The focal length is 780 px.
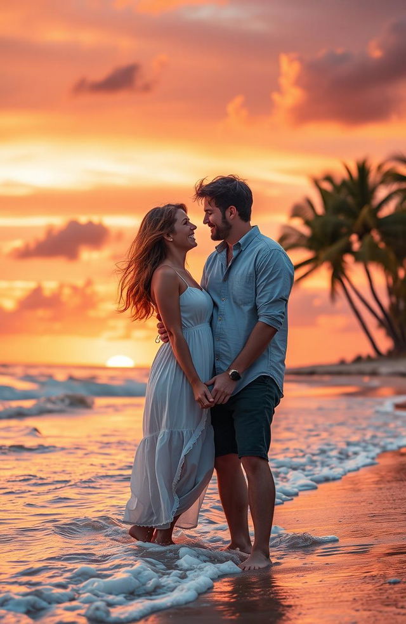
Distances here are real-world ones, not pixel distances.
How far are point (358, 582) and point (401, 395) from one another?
45.0 ft

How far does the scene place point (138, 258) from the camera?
4.07m

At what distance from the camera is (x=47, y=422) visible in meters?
10.7

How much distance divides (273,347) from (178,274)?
601 mm

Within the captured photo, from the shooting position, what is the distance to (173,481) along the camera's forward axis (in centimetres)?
399

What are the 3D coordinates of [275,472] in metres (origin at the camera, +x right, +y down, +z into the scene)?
(0.61, 1.34, 6.57)

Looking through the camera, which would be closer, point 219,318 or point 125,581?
point 125,581

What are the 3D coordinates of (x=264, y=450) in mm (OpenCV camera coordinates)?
(297, 673, 3805)

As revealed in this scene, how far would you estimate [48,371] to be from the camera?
37.4 meters

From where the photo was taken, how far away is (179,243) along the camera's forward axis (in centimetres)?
408

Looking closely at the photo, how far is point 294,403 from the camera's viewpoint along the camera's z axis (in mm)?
14305

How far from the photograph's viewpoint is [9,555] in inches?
150

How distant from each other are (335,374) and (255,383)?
28758 mm

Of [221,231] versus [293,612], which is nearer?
[293,612]

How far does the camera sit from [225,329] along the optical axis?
13.0 feet

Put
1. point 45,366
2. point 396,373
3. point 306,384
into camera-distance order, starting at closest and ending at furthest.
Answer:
point 306,384, point 396,373, point 45,366

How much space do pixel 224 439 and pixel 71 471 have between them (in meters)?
2.70

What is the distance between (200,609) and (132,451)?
474 cm

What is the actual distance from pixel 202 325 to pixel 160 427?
57cm

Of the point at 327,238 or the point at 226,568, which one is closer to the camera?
the point at 226,568

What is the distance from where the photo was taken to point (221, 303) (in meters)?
3.99

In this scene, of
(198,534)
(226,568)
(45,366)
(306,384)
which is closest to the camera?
(226,568)

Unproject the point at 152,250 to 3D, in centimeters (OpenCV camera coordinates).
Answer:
(-26, -32, 406)
